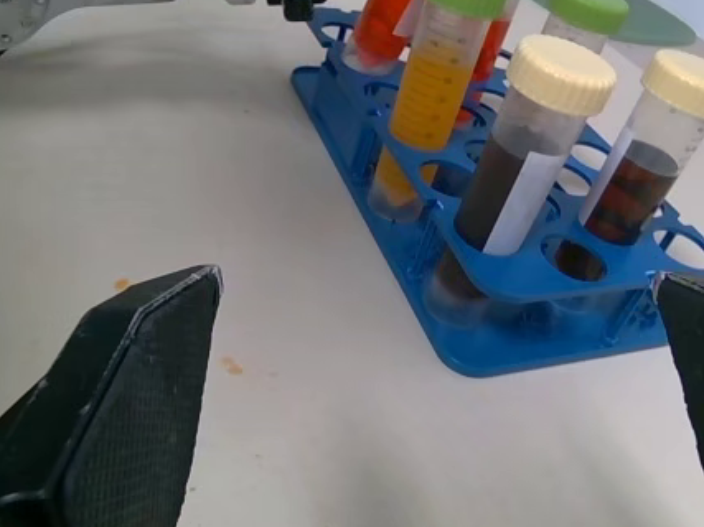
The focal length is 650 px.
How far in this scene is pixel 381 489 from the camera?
206 mm

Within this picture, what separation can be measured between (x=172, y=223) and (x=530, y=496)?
0.178 meters

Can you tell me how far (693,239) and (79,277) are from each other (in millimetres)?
266

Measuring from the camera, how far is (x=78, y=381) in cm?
6.6

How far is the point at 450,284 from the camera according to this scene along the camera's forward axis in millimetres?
259

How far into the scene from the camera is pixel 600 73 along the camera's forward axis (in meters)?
0.204

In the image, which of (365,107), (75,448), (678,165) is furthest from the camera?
(365,107)

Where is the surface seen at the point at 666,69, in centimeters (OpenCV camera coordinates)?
(11.4, -7.1, 23.1)

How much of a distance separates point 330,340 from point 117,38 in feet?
0.834

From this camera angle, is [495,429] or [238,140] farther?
[238,140]

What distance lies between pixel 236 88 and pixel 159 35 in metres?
0.072

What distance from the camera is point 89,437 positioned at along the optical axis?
0.202 feet

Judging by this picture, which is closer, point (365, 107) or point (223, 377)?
point (223, 377)

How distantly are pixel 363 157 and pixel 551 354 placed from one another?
0.422ft

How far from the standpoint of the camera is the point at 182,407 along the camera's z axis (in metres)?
0.087

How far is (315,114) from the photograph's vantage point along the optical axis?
14.32 inches

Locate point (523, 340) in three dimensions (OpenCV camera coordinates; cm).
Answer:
(7.0, 3.1, 26.6)

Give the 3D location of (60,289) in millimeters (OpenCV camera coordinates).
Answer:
(-105, 9, 240)

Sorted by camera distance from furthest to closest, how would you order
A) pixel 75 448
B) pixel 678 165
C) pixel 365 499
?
pixel 678 165 → pixel 365 499 → pixel 75 448

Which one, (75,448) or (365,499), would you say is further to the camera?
(365,499)

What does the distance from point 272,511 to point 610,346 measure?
0.163m

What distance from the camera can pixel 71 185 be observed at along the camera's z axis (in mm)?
283

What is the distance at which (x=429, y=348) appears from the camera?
0.848ft
